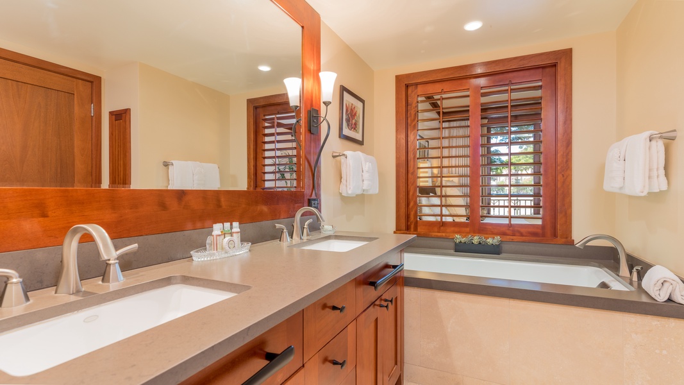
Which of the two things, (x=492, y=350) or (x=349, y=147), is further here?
(x=349, y=147)

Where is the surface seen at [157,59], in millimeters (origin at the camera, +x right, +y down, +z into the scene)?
(-681, -491, 1200)

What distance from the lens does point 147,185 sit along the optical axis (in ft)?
3.75

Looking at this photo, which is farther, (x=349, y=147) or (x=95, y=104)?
(x=349, y=147)

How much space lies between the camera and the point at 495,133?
2.85 m

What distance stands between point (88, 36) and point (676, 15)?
2590mm

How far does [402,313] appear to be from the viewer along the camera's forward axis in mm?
1921

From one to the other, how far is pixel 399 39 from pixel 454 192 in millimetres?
1434

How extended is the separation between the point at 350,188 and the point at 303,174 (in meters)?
0.52

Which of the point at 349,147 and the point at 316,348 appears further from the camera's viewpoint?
the point at 349,147

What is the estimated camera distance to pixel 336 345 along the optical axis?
3.52ft

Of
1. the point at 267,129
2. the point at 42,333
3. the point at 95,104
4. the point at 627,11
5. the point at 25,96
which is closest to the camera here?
the point at 42,333

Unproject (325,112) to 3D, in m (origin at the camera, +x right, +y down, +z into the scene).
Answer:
(-0.12, -0.56, 2.29)

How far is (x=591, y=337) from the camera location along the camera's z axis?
5.36 feet

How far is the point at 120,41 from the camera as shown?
3.47ft

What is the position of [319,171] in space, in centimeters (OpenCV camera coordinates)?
(-15, -15, 223)

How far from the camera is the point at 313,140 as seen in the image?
215 centimetres

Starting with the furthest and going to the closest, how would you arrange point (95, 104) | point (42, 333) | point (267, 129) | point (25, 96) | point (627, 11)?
1. point (627, 11)
2. point (267, 129)
3. point (95, 104)
4. point (25, 96)
5. point (42, 333)

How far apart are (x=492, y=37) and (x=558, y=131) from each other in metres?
0.94

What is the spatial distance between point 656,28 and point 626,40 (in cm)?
51

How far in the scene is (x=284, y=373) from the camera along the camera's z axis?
2.61 ft

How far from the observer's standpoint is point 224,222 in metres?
1.44

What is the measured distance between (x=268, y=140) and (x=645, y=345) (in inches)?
82.7
